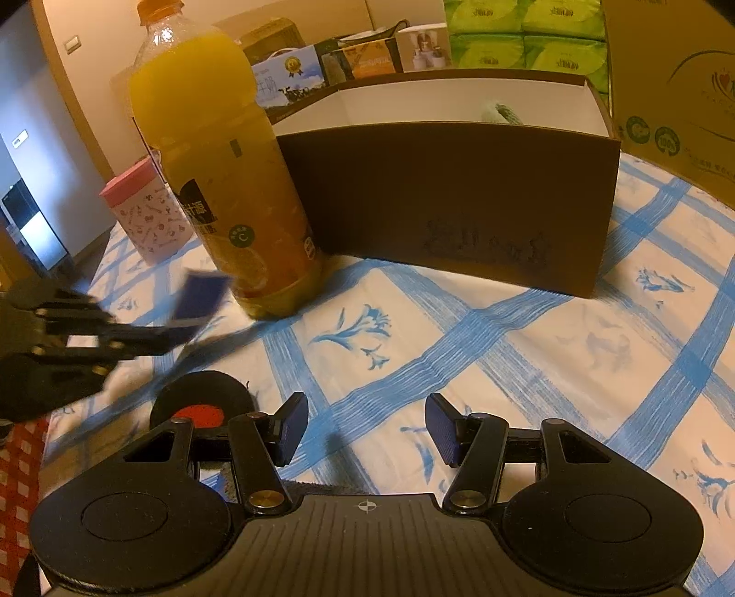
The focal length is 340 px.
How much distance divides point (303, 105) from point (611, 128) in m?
0.362

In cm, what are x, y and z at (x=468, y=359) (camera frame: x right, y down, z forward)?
(6.1, 2.6, 20.0)

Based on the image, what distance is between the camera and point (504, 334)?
0.672 ft

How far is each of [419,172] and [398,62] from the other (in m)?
0.592

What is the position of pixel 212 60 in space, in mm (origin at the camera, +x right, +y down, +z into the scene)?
(-94, -155, 150)

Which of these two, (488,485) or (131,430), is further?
(131,430)

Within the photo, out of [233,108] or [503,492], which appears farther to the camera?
[233,108]

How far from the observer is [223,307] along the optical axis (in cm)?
30.3

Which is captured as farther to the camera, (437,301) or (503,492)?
(437,301)

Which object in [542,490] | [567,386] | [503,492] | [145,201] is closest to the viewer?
[542,490]

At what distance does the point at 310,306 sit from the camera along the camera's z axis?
0.890 feet

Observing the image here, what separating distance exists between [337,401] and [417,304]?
0.089 m

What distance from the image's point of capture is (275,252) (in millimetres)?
239

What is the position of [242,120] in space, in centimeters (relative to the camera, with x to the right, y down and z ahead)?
(-8.0, -12.5, 18.2)

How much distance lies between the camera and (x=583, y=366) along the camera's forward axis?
0.174 m

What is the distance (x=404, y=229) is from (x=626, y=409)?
19.3cm

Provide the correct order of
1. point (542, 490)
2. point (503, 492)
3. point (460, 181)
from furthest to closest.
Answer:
point (460, 181), point (503, 492), point (542, 490)

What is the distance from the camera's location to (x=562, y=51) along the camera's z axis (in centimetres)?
32.0

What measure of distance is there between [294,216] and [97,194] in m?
2.936

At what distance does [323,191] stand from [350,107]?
0.271 metres

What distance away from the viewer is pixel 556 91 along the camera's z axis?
282 millimetres

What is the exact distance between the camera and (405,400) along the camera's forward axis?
0.193 metres

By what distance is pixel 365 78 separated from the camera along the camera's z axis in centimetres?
38.7
